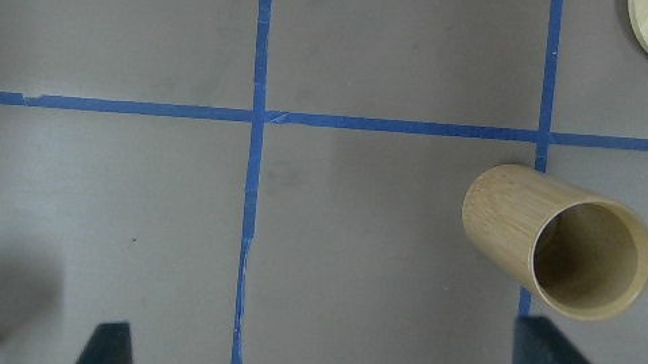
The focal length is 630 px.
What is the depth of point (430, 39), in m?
0.514
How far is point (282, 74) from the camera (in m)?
0.512
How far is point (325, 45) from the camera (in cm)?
51.1
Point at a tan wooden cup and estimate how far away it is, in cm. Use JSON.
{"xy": [573, 244], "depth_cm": 48.3}
